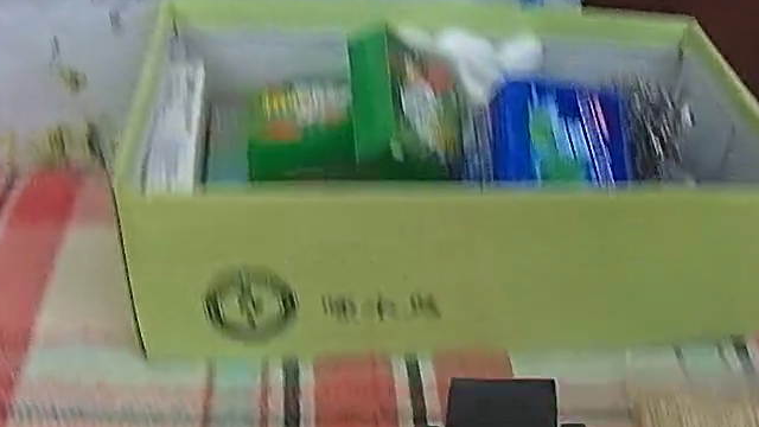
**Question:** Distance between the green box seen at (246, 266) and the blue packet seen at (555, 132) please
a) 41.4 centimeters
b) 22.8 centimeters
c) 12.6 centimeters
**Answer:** c) 12.6 centimeters

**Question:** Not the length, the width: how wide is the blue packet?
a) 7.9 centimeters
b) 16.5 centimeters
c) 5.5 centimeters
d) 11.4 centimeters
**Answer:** c) 5.5 centimeters

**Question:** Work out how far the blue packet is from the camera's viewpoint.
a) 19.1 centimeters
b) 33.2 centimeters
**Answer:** b) 33.2 centimeters

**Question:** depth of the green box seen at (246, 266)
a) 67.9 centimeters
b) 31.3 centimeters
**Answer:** b) 31.3 centimeters

